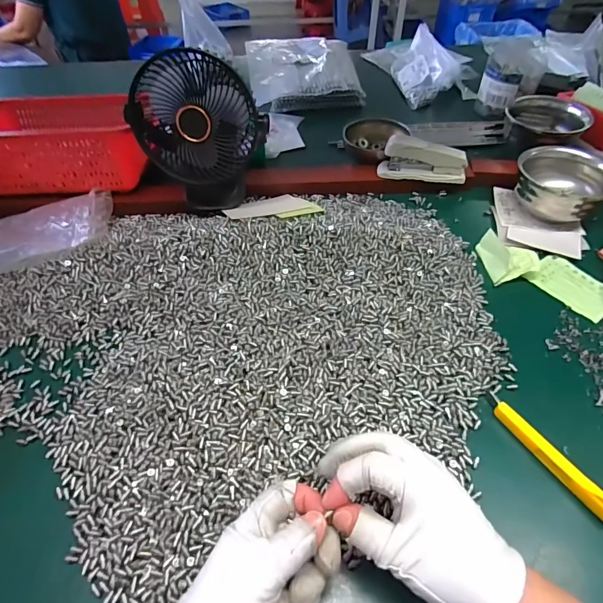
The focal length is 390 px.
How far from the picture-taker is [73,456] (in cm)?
34.6

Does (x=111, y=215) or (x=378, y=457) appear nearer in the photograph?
(x=378, y=457)

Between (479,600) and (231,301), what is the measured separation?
32.9 centimetres

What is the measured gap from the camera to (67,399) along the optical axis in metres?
0.383

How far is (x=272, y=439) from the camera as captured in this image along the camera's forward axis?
34.7 centimetres

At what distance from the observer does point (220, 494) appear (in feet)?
1.035

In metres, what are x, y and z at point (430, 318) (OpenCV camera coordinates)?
(0.145, 0.019, 0.437)

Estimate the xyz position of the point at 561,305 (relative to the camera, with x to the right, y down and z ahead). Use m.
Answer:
(0.300, 0.005, 0.450)

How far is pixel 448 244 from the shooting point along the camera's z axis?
0.508 meters

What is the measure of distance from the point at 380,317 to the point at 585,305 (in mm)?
240

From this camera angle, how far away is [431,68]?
2.569ft

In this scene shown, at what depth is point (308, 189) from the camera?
0.615 m

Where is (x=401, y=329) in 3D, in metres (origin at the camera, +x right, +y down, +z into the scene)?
(0.109, 0.031, 0.425)

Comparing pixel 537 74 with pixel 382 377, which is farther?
pixel 537 74

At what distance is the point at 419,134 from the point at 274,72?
349 millimetres

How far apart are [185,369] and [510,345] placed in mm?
338

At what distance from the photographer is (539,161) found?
0.539 metres

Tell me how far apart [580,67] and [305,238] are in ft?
2.480

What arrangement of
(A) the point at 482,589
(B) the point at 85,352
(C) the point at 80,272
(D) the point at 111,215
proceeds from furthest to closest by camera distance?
(D) the point at 111,215 → (C) the point at 80,272 → (B) the point at 85,352 → (A) the point at 482,589

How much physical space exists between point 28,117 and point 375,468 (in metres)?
0.817

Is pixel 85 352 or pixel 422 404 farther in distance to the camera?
pixel 85 352

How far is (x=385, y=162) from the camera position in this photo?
59.3 cm

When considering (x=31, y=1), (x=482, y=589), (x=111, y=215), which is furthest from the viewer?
(x=31, y=1)
